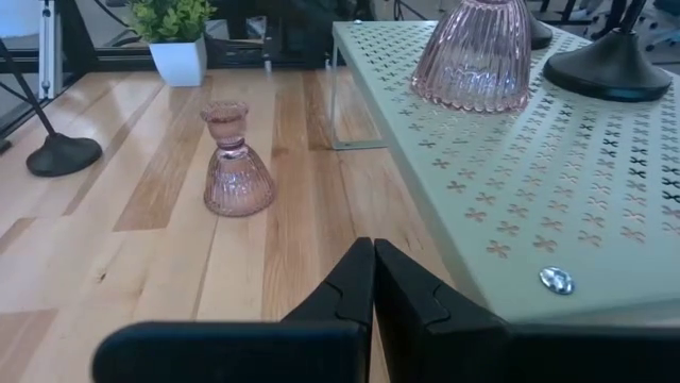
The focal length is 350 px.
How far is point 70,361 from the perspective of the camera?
21.0 centimetres

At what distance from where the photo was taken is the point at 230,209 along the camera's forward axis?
0.311 meters

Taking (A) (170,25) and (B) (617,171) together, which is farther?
(A) (170,25)

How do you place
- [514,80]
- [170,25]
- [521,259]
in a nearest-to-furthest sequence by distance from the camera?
[521,259]
[514,80]
[170,25]

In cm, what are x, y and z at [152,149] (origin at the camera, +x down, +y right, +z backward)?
(-5.1, -21.7, -39.8)

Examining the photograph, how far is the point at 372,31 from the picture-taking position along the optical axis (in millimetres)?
307

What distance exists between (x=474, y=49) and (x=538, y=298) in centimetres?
13.5

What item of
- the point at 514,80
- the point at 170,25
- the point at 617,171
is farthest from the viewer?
the point at 170,25

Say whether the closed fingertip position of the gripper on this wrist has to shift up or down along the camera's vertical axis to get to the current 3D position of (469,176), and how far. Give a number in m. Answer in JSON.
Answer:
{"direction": "up", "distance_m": 0.026}

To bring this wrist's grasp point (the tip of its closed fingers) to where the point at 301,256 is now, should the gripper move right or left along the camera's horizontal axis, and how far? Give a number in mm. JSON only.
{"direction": "left", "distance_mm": 42}

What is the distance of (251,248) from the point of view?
286 mm

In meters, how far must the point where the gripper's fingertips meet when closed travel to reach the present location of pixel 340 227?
0.199

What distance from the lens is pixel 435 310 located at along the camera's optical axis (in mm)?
63

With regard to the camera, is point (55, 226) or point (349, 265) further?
point (55, 226)

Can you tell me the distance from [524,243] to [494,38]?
4.66 inches

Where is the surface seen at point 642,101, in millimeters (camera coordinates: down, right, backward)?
(-54, 176, -201)

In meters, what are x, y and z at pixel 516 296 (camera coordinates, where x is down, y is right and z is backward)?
(0.028, 0.048, -0.094)

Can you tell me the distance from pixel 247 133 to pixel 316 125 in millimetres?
88

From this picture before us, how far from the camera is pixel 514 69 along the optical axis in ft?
0.596

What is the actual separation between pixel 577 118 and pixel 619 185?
0.061 metres

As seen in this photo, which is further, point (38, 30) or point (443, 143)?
point (38, 30)

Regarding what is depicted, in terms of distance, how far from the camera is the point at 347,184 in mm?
355

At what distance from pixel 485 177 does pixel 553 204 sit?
25 millimetres

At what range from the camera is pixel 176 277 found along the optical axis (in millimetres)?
261

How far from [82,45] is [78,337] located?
53.7 centimetres

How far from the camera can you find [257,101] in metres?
0.503

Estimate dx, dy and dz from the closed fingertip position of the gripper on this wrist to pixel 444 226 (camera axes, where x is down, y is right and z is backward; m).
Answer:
(-0.008, 0.024, -0.007)
